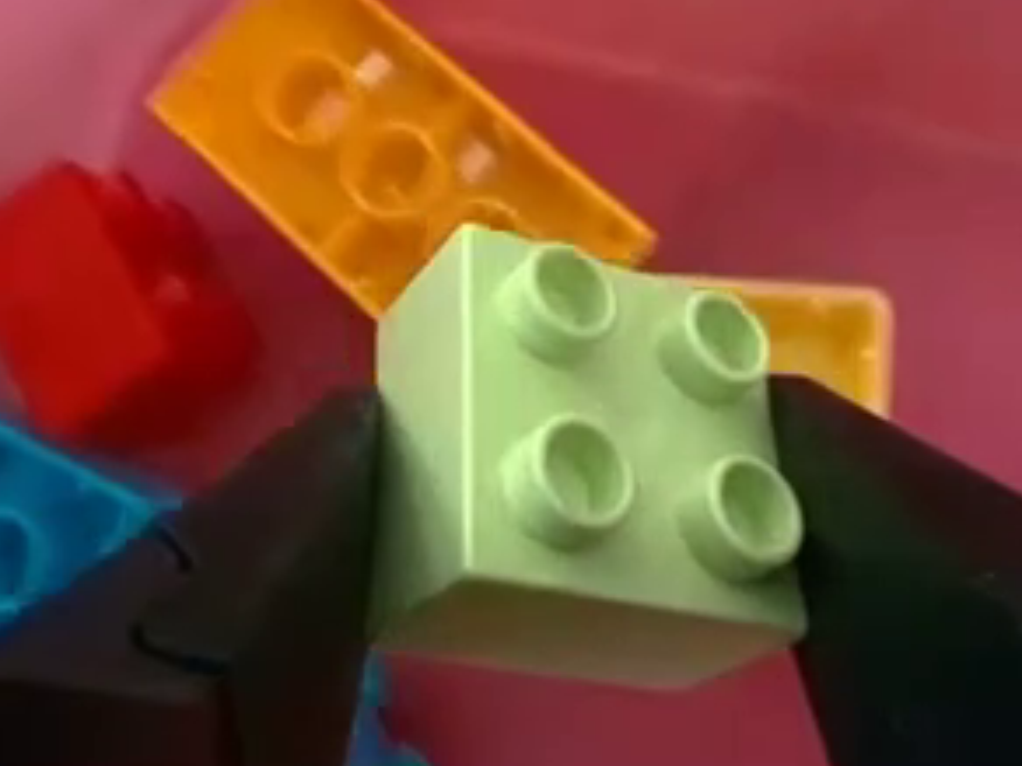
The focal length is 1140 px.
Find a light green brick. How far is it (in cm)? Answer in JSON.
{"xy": [589, 526], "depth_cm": 8.2}
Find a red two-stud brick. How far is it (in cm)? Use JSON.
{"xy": [106, 306], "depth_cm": 14.6}
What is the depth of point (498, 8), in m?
0.173
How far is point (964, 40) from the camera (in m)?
0.142
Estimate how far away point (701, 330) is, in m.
0.100
